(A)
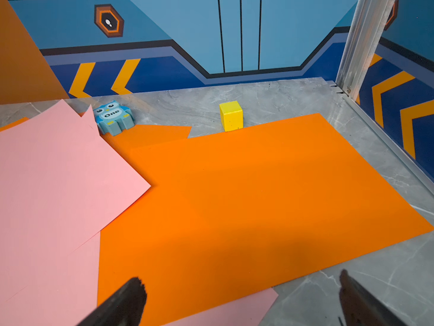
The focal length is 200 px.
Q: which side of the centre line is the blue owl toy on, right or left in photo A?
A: left
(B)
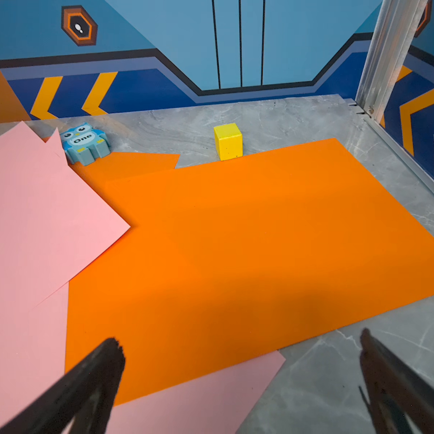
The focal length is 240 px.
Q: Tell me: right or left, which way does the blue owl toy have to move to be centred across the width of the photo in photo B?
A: right
